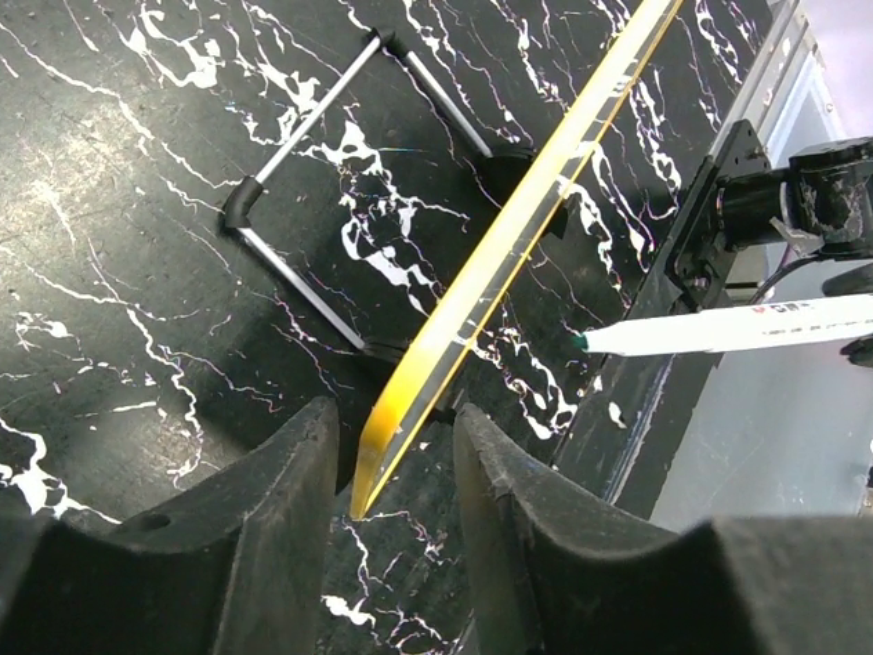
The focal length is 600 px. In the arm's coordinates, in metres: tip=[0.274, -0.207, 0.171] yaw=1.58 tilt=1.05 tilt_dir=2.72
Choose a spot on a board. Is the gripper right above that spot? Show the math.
Board: pixel (439, 348)
Where the gripper would land: (201, 385)
Offset right in the image ≈ -0.014 m (as if seen from straight overhead; perspective puts the point's pixel right of the landing spot)
Offset up in the image ≈ 0.014 m
Image right, in the arm's axes = (cos(yaw), sin(yaw)) = (cos(1.58), sin(1.58)) = (-0.009, 1.000)
Image up, in the arm's axes = (-sin(yaw), cos(yaw)) = (-1.000, -0.009)
Move = offset right × image right + offset up × image up = -0.014 × (-0.009, 1.000) + 0.014 × (-1.000, -0.009) = (-0.014, -0.014) m
Target = tip + move = (0.274, -0.207) + (-0.014, -0.014) = (0.260, -0.221) m
Length of the move = √((-0.014)² + (-0.014)²) = 0.01980 m
Lined up (within 0.02 m)? 0.01980 < 0.02, so yes
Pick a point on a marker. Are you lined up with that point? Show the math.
Marker: pixel (829, 318)
Where the gripper would land: (201, 385)
Offset right in the image ≈ 0.074 m
Offset up in the image ≈ 0.021 m
Image right, in the arm's axes = (cos(yaw), sin(yaw)) = (cos(1.58), sin(1.58)) = (-0.009, 1.000)
Image up, in the arm's axes = (-sin(yaw), cos(yaw)) = (-1.000, -0.009)
Move = offset right × image right + offset up × image up = 0.074 × (-0.009, 1.000) + 0.021 × (-1.000, -0.009) = (-0.022, 0.074) m
Target = tip + move = (0.274, -0.207) + (-0.022, 0.074) = (0.252, -0.133) m
Length of the move = √((-0.022)² + 0.074²) = 0.077 m
Lined up (within 0.02 m)? 0.077 ≥ 0.02, so no
